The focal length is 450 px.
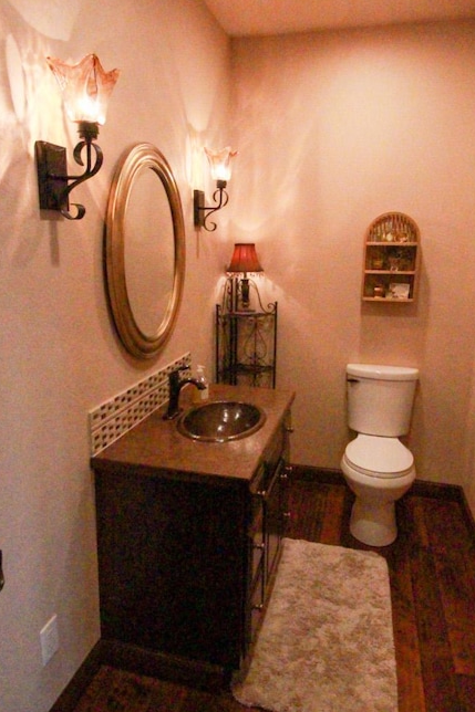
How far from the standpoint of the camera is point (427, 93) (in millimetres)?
2298

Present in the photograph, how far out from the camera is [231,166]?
2.66 metres

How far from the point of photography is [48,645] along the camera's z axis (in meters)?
1.43

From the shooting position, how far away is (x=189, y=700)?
1.62 meters

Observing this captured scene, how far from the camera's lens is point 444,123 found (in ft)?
7.58

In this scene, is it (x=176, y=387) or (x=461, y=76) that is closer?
(x=176, y=387)

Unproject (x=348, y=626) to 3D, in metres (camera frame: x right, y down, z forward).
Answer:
(0.45, 1.08, 1.88)

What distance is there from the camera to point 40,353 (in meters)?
1.28

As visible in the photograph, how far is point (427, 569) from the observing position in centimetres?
220

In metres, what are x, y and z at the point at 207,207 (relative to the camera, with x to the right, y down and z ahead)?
(-0.16, -0.80, 2.34)

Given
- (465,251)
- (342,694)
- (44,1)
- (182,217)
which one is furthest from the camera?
(465,251)

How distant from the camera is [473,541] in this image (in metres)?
2.35

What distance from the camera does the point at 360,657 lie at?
1.74m

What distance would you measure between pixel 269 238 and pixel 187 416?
1.34 meters

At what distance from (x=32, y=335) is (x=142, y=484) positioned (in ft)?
2.02

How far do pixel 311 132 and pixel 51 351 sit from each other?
2000 millimetres

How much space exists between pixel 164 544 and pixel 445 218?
7.09 feet

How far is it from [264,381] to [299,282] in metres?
0.67

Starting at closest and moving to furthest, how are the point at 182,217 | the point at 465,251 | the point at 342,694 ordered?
the point at 342,694, the point at 182,217, the point at 465,251

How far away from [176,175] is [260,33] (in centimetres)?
120

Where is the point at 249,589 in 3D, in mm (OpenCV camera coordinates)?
(45, 780, 1579)

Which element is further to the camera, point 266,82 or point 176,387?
point 266,82

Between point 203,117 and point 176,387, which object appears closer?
point 176,387
